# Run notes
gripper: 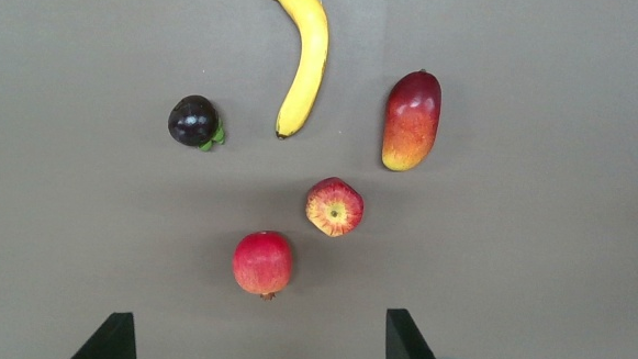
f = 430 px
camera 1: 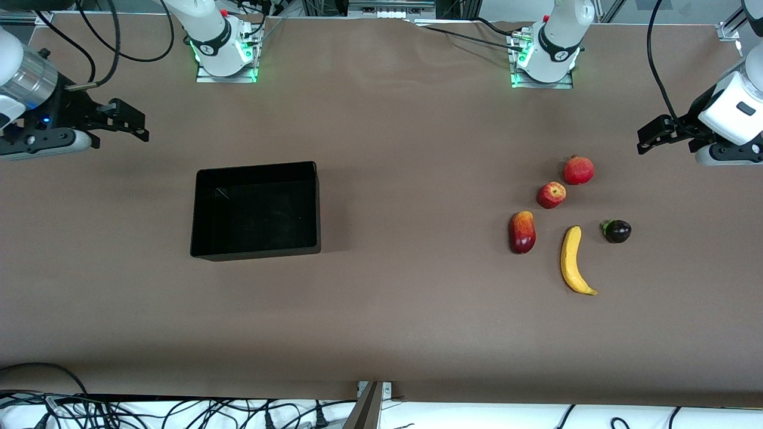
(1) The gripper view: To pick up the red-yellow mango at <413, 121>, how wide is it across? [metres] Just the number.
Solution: 0.061
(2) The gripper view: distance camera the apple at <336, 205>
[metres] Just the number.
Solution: 0.504
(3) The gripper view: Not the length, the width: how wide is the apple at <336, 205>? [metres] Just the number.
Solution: 0.069
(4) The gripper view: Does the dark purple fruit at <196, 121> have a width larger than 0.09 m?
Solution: no
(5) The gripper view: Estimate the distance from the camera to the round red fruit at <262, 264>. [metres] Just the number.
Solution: 0.515
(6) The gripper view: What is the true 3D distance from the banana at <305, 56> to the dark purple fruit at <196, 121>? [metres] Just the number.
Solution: 0.150
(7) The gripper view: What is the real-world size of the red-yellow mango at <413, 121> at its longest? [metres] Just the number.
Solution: 0.117
